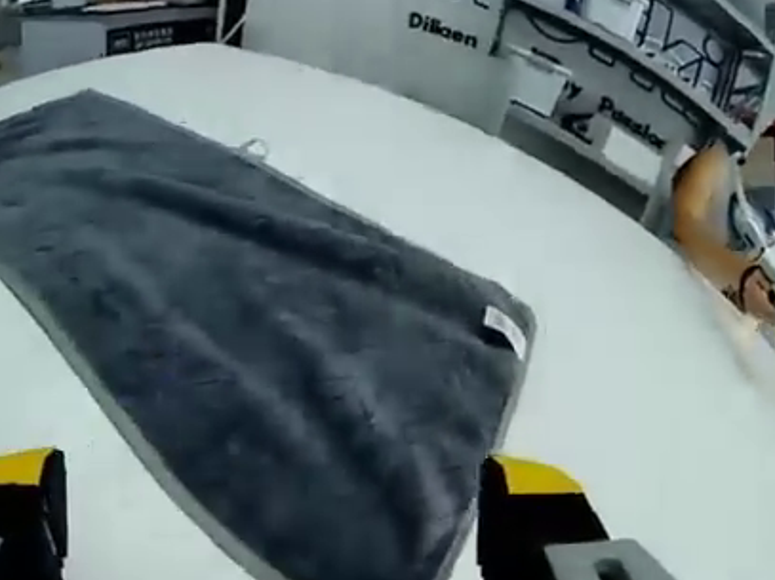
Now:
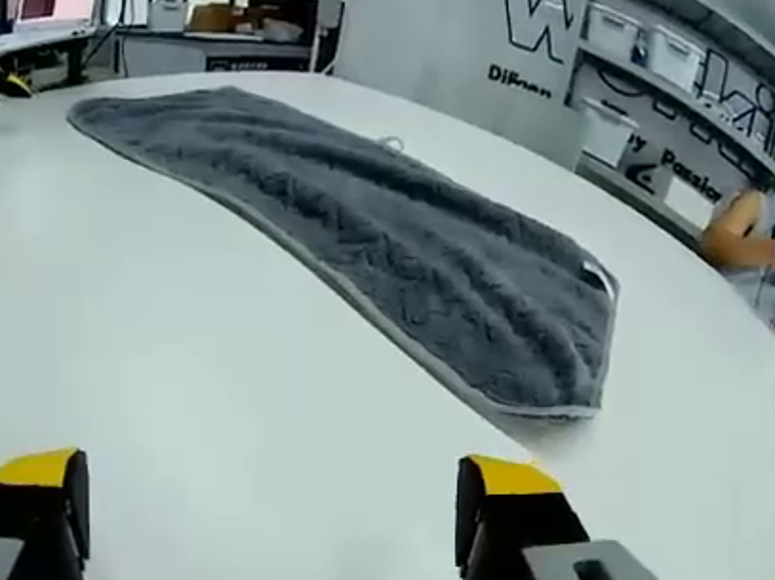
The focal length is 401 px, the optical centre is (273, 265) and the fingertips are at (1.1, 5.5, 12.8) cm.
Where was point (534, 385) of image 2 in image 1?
[363, 546]
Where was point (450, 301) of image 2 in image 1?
[259, 438]
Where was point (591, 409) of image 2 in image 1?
[442, 572]
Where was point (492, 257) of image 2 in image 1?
[348, 331]
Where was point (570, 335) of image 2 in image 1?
[433, 463]
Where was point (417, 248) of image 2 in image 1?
[227, 354]
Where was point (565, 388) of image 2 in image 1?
[409, 548]
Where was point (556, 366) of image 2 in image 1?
[402, 516]
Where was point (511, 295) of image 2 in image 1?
[354, 414]
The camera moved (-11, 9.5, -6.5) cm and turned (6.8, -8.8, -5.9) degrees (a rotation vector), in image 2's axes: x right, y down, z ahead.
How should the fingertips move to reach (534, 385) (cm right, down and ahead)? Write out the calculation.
Same point in image 1: (363, 546)
Lens distortion: too large to triangulate
Estimated depth: about 20.3 cm
Right of the camera: about 16.2 cm
Down from the camera: about 7.4 cm
From the fingertips = (right, down, depth) - fingertips = (16.2, 7.4, 20.3) - (1.1, 5.5, 12.8) = (15.1, 1.9, 7.5) cm
Between the fingers? no
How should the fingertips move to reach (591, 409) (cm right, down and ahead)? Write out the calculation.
Same point in image 1: (442, 572)
Lens distortion: too large to triangulate
Estimated depth: about 18.1 cm
Right of the camera: about 19.9 cm
Down from the camera: about 9.1 cm
From the fingertips = (right, down, depth) - fingertips = (19.9, 9.1, 18.1) - (1.1, 5.5, 12.8) = (18.8, 3.6, 5.3) cm
Between the fingers? no
